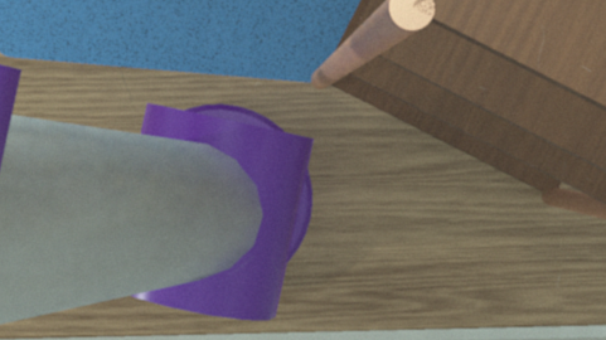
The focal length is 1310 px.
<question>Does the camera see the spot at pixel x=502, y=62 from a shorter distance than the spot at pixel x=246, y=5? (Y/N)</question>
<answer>Y.</answer>
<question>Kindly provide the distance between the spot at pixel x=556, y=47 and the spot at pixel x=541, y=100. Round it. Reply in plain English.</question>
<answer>Roughly 18 centimetres in a straight line.</answer>
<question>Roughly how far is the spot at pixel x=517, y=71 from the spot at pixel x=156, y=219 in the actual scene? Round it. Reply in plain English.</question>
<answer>~17 centimetres</answer>
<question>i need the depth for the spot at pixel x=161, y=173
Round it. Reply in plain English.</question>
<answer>57 centimetres, roughly.</answer>
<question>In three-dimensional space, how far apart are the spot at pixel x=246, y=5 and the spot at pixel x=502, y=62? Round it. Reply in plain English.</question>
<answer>Just about 39 centimetres.</answer>
